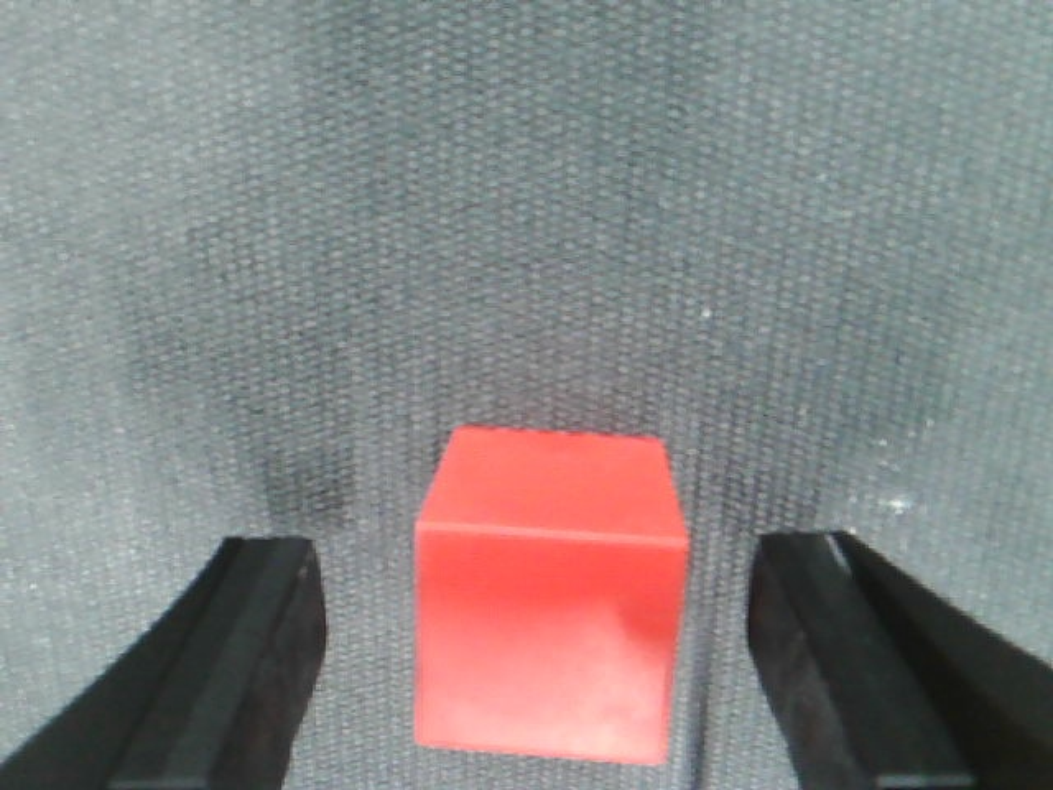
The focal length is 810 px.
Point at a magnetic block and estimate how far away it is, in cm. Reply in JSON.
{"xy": [553, 535], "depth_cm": 9.8}
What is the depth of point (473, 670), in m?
0.103
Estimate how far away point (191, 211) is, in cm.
12.1
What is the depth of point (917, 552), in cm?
13.0
